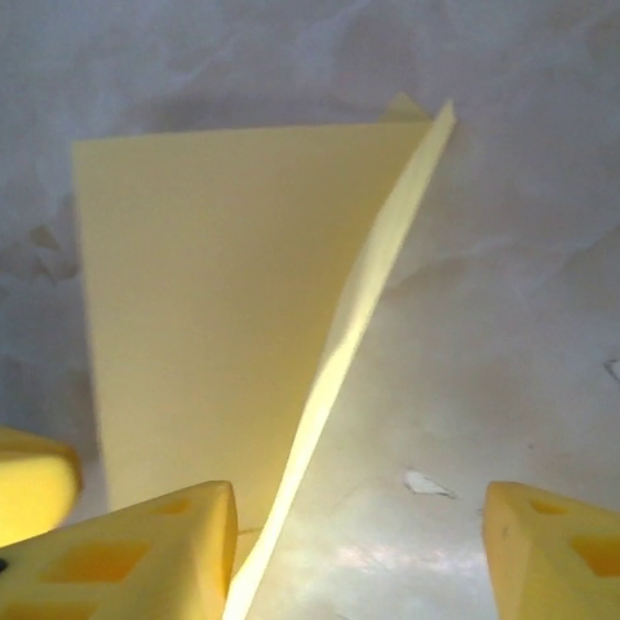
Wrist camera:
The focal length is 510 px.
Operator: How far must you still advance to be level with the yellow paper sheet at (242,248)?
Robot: Approx. 5.6cm
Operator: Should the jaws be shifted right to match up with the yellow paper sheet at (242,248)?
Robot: No
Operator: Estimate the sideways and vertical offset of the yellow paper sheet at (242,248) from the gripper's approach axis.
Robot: 3.0cm left and 3.1cm up
